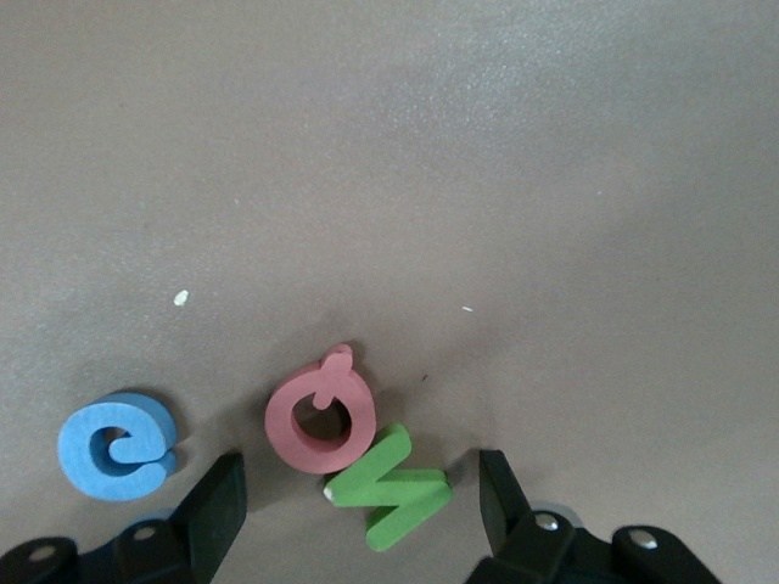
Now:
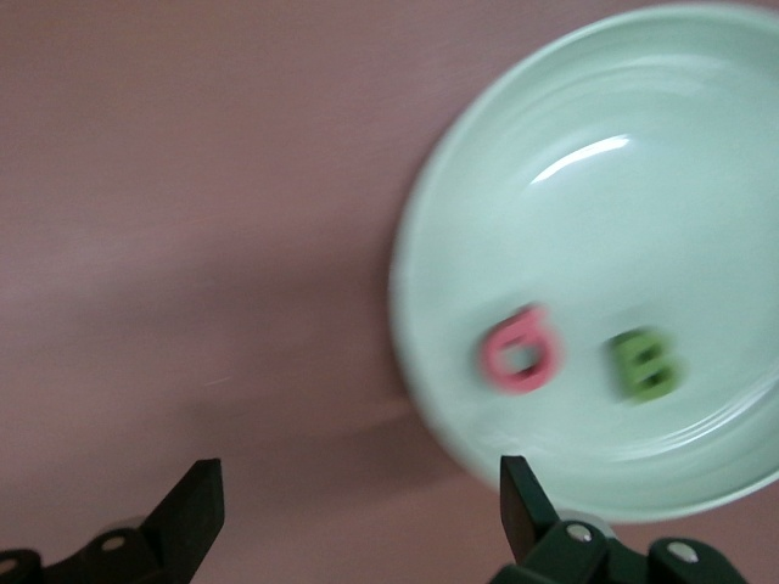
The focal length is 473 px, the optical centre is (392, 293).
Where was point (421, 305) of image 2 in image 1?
out of view
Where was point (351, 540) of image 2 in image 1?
out of view
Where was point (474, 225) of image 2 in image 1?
out of view
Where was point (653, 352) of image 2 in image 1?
out of view
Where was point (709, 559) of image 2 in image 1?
on the gripper
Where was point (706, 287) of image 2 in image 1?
out of view
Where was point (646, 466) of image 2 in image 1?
out of view
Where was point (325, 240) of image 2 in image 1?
out of view
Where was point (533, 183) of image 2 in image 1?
out of view
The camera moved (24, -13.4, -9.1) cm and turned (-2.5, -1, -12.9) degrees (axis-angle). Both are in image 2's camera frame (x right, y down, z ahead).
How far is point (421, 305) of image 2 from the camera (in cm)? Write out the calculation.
In image 1: out of view, so can't triangulate
Estimated depth ≈ 19.1 cm
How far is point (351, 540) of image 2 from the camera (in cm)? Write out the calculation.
In image 1: out of view, so can't triangulate
Estimated depth ≈ 23.2 cm
